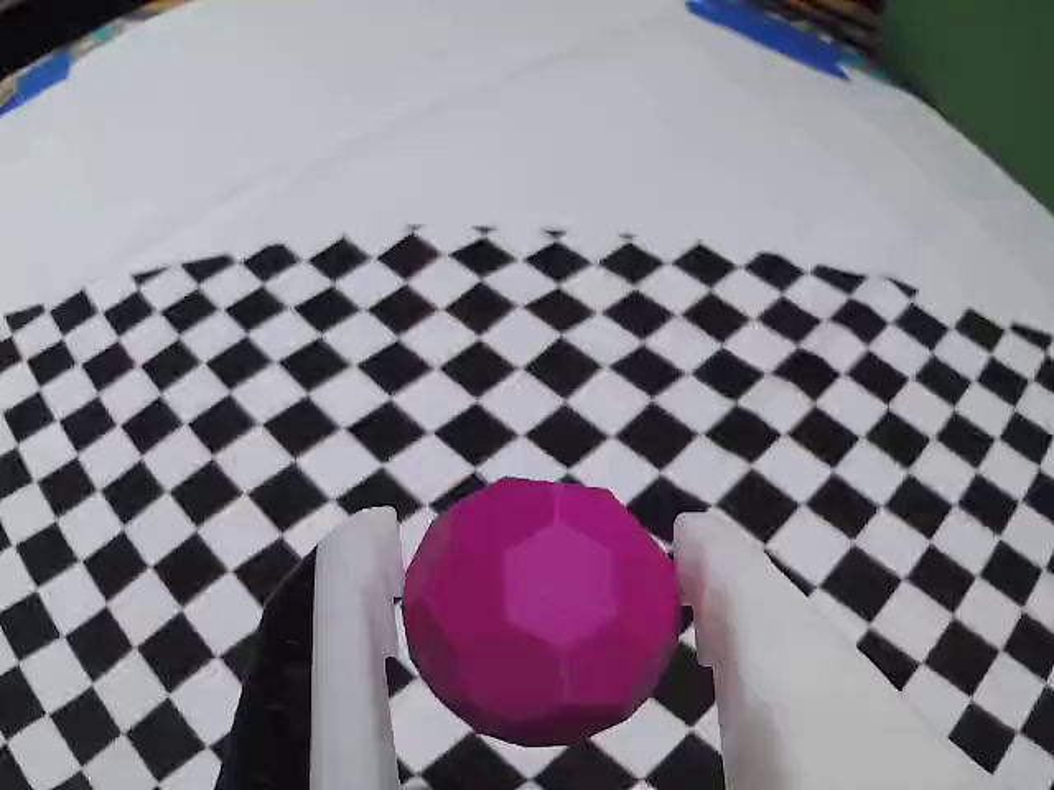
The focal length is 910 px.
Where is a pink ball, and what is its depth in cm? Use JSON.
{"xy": [544, 604], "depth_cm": 10.9}
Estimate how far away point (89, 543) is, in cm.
24.0
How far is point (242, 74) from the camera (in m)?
0.43
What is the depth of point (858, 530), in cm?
26.7
